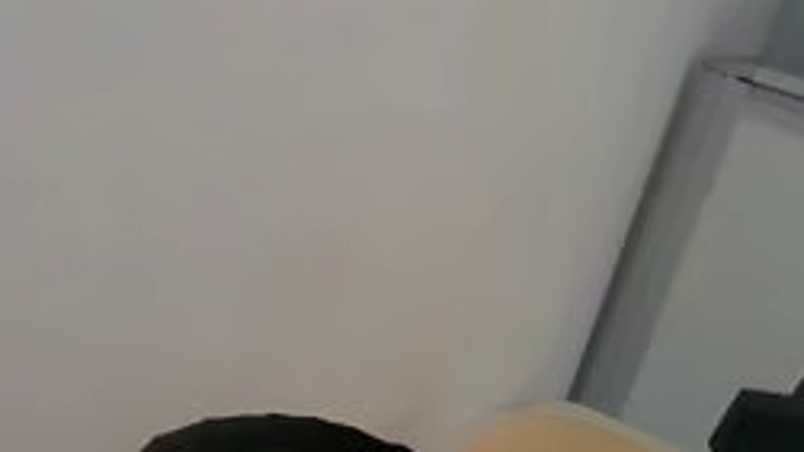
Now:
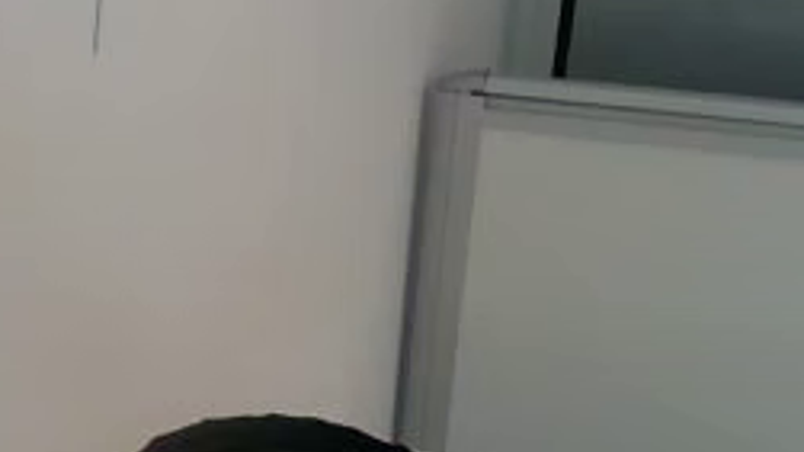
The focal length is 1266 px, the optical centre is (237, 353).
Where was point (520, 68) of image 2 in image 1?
[783, 64]
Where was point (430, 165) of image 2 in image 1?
[676, 142]
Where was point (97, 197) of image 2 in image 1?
[414, 89]
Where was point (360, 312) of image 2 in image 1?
[577, 269]
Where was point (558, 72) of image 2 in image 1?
out of view
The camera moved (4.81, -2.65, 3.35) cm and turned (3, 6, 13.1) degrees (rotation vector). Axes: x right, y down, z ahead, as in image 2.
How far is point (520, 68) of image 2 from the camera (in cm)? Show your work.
In image 1: (783, 64)
Lens distortion: small
Corrected for the turn = (783, 64) rotated by (-3, -6, -13.1) degrees = (560, 46)
Disparity in x = 560 − 520 = 40 px
Pixels from centre = 560 − 237 = 323 px
Depth = (focal length × move right − pixels from centre × move ahead) / disparity = (1266 × 4.81 − 323 × 3.35) / 40 = (6089.46 − 1082.05) / 40 = 5007.41 / 40 = 125.2 cm
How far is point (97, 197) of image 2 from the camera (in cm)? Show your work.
In image 1: (414, 89)
Lens distortion: small
Corrected for the turn = (414, 89) rotated by (-3, -6, -13.1) degrees = (225, 141)
Disparity in x = 225 − 97 = 128 px
Pixels from centre = 225 − 237 = -12 px
Depth = (focal length × move right − pixels from centre × move ahead) / disparity = (1266 × 4.81 − (-12) × 3.35) / 128 = (6089.46 − (-40.2)) / 128 = 6129.66 / 128 = 47.9 cm
